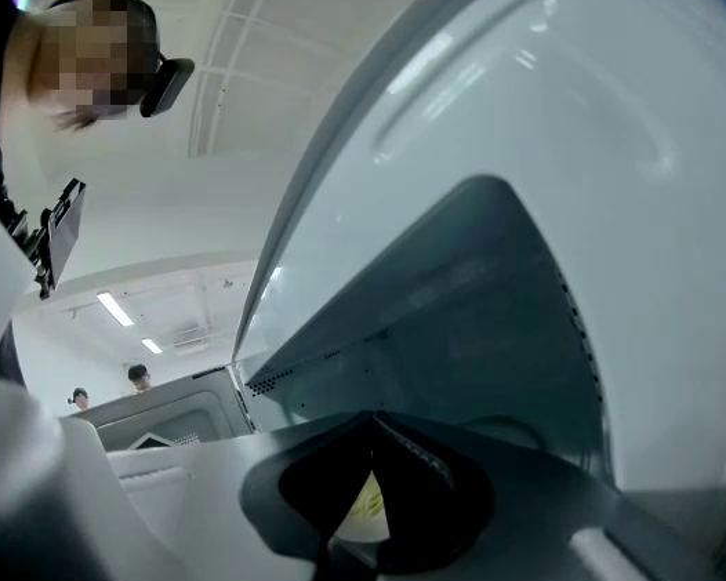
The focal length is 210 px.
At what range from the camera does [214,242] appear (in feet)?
5.283

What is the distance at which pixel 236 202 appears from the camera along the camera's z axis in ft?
6.136

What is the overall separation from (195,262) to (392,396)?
6.460 feet

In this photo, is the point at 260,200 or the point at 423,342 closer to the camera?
the point at 423,342

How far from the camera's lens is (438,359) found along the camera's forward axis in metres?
0.300

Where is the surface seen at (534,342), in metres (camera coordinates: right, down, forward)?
(0.199, 0.057, 0.193)

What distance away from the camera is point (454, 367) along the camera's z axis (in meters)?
0.278

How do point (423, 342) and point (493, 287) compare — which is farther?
point (423, 342)

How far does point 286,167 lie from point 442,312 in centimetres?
282.5

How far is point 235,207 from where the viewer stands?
1.840m

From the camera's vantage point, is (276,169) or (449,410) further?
(276,169)

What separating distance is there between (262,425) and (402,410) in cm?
23.1

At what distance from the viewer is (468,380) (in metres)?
0.262

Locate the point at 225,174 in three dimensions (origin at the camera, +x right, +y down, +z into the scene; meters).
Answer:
(-1.450, -1.243, 1.896)

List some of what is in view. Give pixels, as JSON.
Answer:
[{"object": "plate", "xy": [363, 508]}]

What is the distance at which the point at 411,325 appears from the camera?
1.071ft

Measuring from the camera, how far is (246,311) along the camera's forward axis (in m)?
0.124

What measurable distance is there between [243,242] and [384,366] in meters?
1.891
